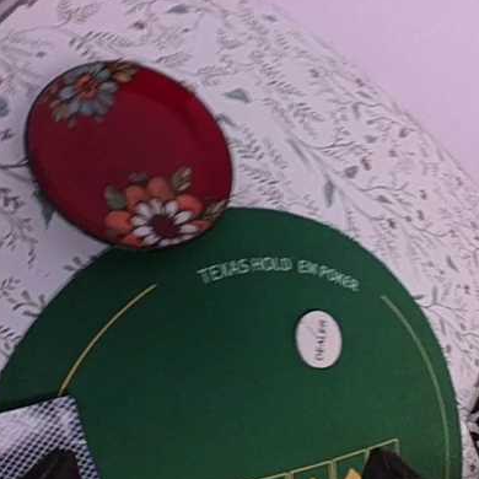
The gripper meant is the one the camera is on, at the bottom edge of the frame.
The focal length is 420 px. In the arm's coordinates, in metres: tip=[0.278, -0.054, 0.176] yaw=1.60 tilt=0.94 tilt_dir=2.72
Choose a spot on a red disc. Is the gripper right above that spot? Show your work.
Red disc: pixel (130, 152)
Where the gripper would land: (84, 435)
Error right in the picture ≈ 0.013 m
Error up in the picture ≈ 0.194 m
Picture right, in the arm's axes = (cos(yaw), sin(yaw)) = (cos(1.60), sin(1.60)) = (-0.029, 1.000)
Picture up, in the arm's axes = (-sin(yaw), cos(yaw)) = (-1.000, -0.029)
Move = error right × picture right + error up × picture up = 0.013 × (-0.029, 1.000) + 0.194 × (-1.000, -0.029) = (-0.194, 0.007) m
New position = tip + move = (0.278, -0.054) + (-0.194, 0.007) = (0.084, -0.047) m
Length of the move = √((-0.194)² + 0.007²) = 0.194 m
Lined up (within 0.02 m)? 0.194 ≥ 0.02, so no
